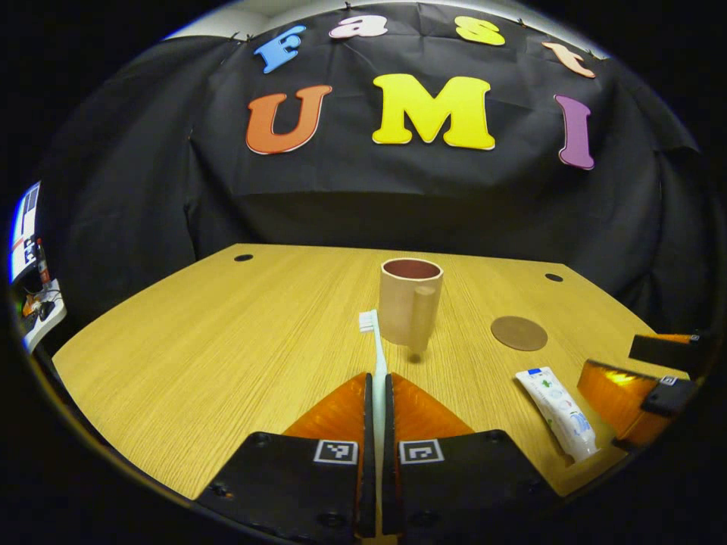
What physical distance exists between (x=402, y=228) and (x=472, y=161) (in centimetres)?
28.9

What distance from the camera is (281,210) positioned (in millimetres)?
674

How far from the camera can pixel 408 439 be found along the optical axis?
7.1cm

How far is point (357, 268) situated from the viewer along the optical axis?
52.5 cm

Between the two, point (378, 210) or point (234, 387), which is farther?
point (378, 210)

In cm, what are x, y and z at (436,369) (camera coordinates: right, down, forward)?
(7.8, 11.9, 23.4)

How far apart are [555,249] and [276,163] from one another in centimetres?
88.6

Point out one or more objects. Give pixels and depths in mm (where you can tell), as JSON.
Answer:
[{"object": "empty beige cup", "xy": [411, 300], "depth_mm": 245}, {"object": "white plastic toothbrush", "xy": [376, 345]}]

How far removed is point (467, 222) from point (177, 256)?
3.131ft

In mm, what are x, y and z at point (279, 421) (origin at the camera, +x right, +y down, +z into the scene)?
(-76, 144, 163)

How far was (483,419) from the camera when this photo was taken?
0.518 feet

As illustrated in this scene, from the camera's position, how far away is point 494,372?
216mm

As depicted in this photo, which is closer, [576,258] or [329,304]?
[329,304]

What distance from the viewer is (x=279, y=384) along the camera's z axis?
207 millimetres

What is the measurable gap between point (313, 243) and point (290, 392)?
1.842 feet

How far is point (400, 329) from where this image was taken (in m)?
0.266

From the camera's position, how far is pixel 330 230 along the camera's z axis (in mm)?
681

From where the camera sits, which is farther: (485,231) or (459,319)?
(485,231)
